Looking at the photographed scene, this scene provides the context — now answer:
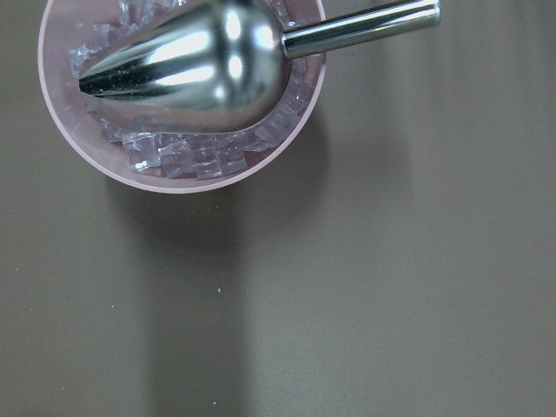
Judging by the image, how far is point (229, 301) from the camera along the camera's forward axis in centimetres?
35.9

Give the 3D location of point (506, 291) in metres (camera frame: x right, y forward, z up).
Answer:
(0.196, 0.347, -0.073)

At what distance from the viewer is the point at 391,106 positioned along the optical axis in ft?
1.176

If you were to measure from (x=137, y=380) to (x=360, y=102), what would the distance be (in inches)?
12.61

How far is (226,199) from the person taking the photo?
1.191 ft

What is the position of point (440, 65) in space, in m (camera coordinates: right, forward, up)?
(0.143, 0.358, 0.126)

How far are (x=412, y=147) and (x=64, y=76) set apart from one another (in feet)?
0.935

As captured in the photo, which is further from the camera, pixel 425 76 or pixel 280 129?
pixel 425 76

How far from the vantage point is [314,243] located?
0.357 meters

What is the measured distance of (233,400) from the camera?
35.5 centimetres

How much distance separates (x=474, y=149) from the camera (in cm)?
35.3

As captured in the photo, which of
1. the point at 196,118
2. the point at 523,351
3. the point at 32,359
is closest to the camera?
the point at 196,118

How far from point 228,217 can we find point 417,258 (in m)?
0.171

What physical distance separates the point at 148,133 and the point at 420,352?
28.9cm

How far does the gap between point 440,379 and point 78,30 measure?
0.407m

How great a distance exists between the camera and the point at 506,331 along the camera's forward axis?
13.60 inches

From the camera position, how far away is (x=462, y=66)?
0.357 meters

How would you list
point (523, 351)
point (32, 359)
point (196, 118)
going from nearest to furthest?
point (196, 118) → point (523, 351) → point (32, 359)

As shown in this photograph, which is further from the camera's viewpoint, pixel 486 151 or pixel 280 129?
pixel 486 151

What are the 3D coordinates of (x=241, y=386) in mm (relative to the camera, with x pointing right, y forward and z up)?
(-34, 356, -158)

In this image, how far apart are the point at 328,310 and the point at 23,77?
0.358 metres

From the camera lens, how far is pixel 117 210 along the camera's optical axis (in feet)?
1.209
